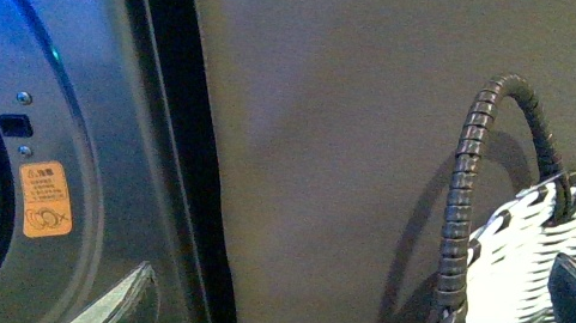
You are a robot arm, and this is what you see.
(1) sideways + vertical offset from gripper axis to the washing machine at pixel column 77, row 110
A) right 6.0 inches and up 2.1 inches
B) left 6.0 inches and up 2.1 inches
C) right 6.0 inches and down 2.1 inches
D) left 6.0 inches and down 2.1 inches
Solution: D
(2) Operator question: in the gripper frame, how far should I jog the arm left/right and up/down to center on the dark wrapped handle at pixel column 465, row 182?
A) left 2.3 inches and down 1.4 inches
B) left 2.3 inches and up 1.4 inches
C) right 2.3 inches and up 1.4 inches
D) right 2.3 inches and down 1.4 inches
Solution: D
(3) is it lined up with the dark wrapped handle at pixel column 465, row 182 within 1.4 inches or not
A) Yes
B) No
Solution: B
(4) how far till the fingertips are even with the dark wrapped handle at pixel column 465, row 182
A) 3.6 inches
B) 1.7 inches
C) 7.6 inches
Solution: A
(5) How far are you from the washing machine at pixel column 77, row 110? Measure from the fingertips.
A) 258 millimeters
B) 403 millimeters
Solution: A
